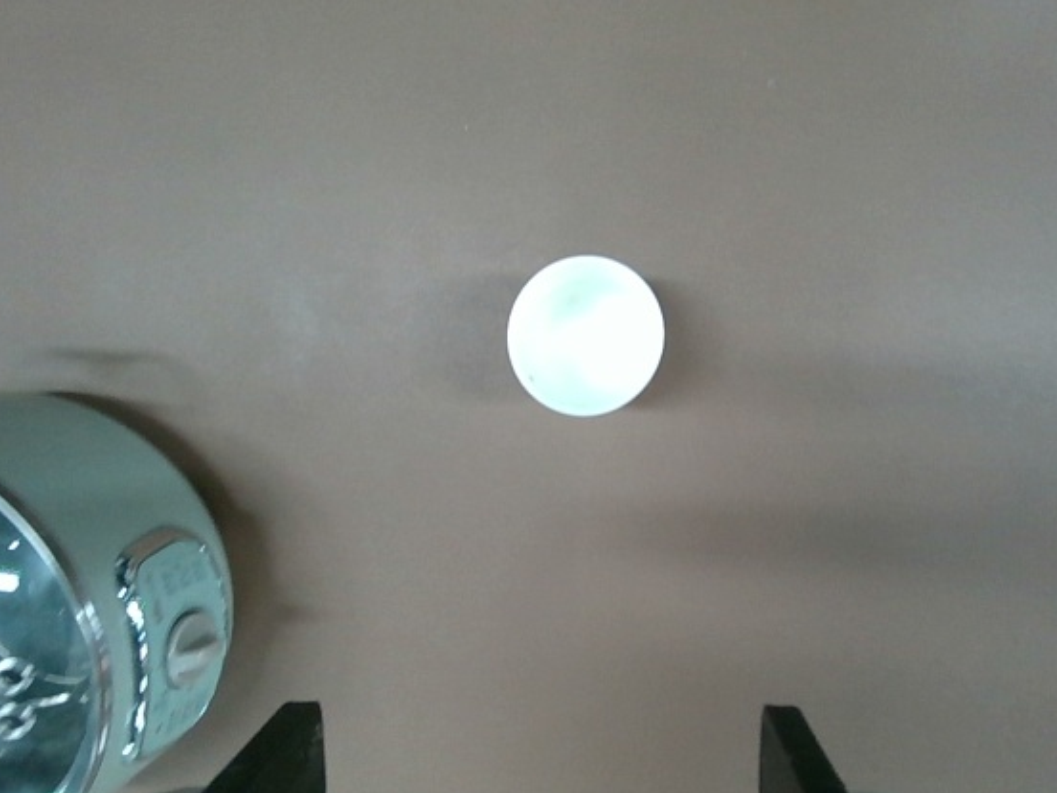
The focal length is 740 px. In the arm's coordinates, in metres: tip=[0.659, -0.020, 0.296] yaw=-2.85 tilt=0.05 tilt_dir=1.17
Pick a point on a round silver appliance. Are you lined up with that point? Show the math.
Round silver appliance: pixel (85, 573)
Where the gripper would land: (586, 504)
Error right in the image: about -0.231 m
Error up in the image: about -0.008 m
Image right, in the arm's axes = (cos(yaw), sin(yaw)) = (cos(-2.85), sin(-2.85)) = (-0.958, -0.287)
Image up, in the arm's axes = (-sin(yaw), cos(yaw)) = (0.287, -0.958)
Move = error right * image right + error up * image up = -0.231 * (-0.958, -0.287) + (-0.008) * (0.287, -0.958) = (0.219, 0.074) m
Target = tip + move = (0.659, -0.020) + (0.219, 0.074) = (0.878, 0.054) m
Length of the move = sqrt(0.219^2 + 0.074^2) = 0.231 m
Lined up (within 0.02 m)? 0.231 >= 0.02, so no
